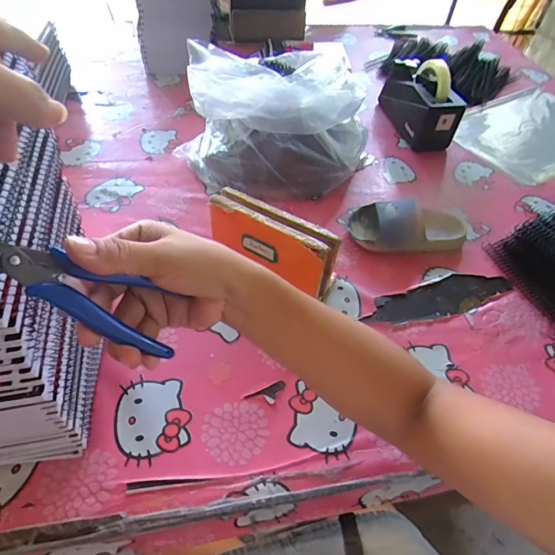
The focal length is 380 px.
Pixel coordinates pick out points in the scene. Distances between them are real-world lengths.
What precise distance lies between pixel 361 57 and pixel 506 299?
2.635 feet

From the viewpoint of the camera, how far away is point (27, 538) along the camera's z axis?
0.326 meters

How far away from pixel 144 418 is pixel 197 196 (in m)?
0.353

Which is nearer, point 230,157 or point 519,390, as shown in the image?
point 519,390

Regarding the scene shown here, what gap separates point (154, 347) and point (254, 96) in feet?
1.252

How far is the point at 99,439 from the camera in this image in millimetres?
379

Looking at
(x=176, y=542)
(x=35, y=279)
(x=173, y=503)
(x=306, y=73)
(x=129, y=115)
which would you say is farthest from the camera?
(x=129, y=115)

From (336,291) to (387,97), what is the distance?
524mm

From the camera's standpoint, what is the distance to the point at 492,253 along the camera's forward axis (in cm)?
57.8

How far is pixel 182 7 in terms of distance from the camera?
0.783m

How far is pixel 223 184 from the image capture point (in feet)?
2.057

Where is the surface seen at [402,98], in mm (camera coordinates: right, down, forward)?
(251, -358, 765)

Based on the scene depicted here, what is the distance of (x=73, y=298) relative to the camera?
0.215 m

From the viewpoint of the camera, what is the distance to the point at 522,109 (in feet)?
3.129

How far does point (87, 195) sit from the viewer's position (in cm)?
60.3

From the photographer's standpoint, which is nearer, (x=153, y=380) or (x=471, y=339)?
(x=153, y=380)

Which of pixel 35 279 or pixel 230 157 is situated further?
pixel 230 157

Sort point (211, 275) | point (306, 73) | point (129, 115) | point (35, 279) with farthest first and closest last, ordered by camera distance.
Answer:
1. point (129, 115)
2. point (306, 73)
3. point (211, 275)
4. point (35, 279)

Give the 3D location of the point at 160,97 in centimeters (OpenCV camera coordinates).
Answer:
(-25.2, -38.8, 82.1)

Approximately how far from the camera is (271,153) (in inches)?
22.49

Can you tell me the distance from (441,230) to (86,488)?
0.545 metres

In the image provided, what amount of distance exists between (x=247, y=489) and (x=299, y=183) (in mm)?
433

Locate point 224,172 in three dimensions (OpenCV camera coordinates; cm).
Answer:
(-8.6, -17.0, 61.6)
